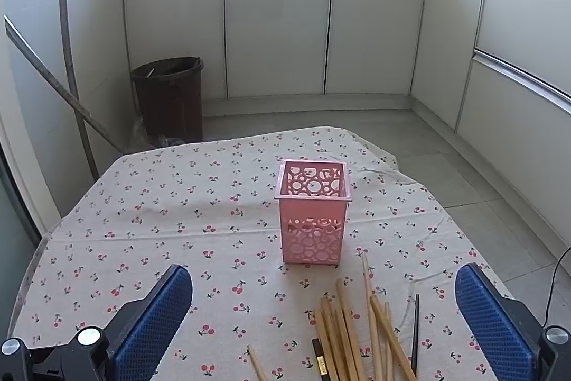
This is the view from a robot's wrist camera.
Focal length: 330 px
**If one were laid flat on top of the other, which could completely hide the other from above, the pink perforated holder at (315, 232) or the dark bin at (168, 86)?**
The dark bin.

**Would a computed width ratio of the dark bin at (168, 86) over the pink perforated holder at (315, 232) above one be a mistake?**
No.

